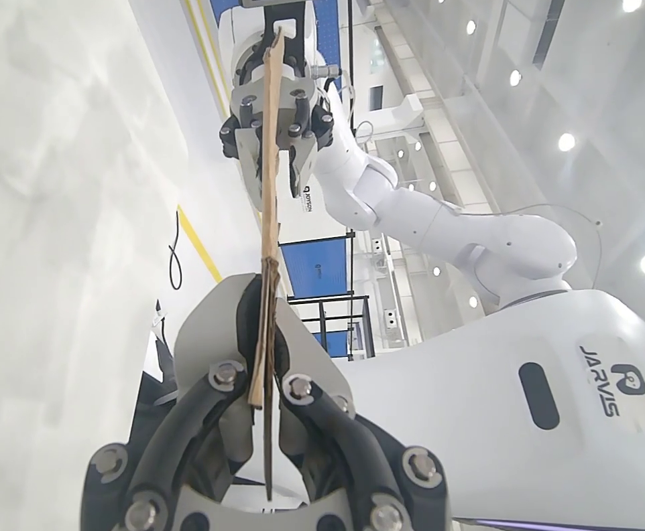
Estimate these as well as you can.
The camera's distance to the carton located at (271, 212) comes out to 0.124 m.
Depth-wise, of the spot at (519, 525) and the spot at (363, 60), the nearer is the spot at (519, 525).
The spot at (6, 397) has a depth from the camera of 0.178 m.
In this image, the depth of the spot at (556, 503) is roughly 0.307 m.
